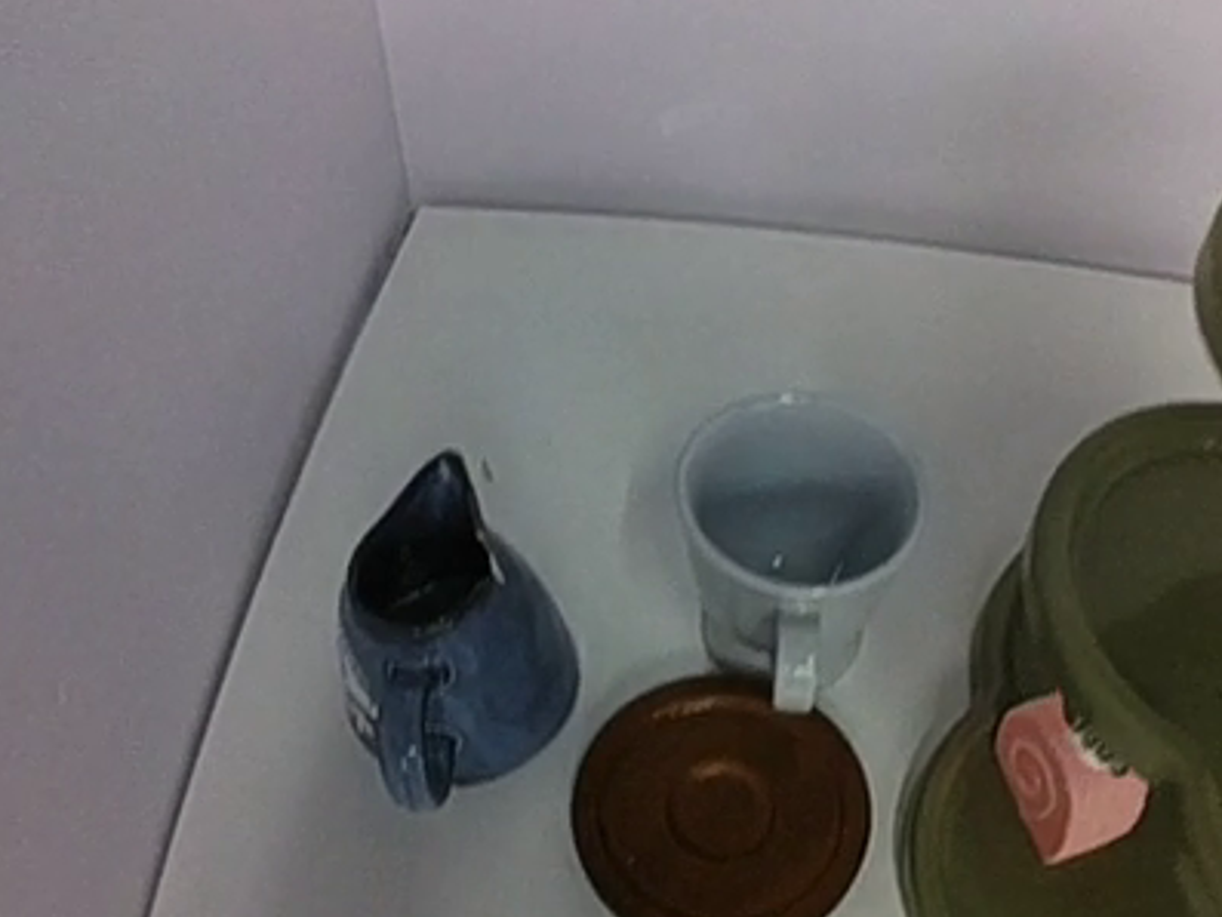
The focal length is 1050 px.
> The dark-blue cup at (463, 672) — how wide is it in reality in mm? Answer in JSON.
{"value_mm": 78}
